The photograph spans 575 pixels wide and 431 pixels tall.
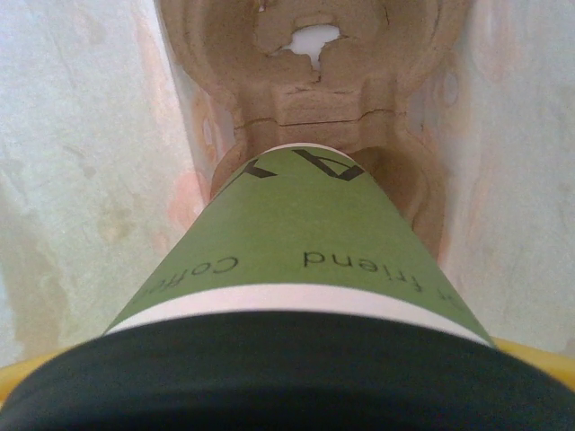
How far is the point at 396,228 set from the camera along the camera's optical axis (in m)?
0.085

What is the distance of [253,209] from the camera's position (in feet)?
0.271

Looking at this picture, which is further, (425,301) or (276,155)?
(276,155)

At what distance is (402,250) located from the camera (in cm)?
7.4

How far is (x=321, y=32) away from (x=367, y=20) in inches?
0.84

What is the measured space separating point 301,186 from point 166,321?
0.174 ft

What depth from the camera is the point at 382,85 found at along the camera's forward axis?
16.0cm

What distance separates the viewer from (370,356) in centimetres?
4.4

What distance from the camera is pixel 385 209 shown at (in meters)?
0.095

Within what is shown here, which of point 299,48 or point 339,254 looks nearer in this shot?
point 339,254

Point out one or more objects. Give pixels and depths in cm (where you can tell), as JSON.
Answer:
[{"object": "takeout coffee", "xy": [296, 242], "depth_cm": 6.6}, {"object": "brown pulp carrier", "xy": [314, 81]}]

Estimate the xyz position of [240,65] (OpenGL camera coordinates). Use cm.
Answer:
(-2.0, 6.9, -16.1)

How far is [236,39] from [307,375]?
0.157 m

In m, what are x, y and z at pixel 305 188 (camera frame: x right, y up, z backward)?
(0.006, 0.008, -0.093)

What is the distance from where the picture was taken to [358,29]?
164 millimetres

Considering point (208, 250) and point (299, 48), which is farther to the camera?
point (299, 48)

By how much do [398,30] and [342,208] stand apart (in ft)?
0.385

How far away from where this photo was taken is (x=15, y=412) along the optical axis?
0.187 ft
